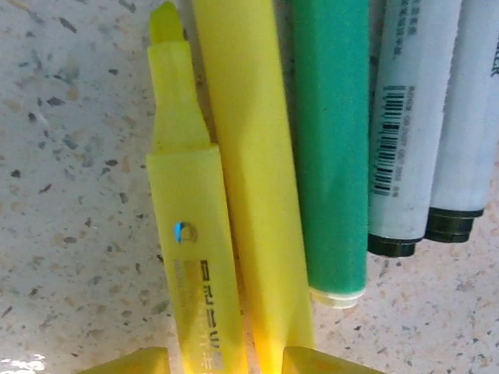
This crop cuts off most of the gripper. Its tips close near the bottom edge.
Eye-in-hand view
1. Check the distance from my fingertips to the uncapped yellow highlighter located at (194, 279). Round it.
3 cm
